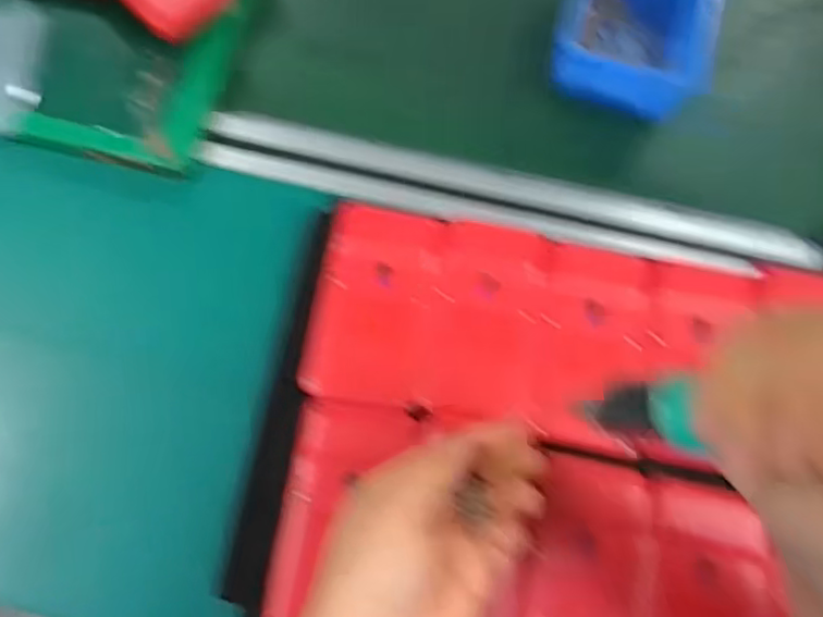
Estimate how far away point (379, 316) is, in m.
0.41
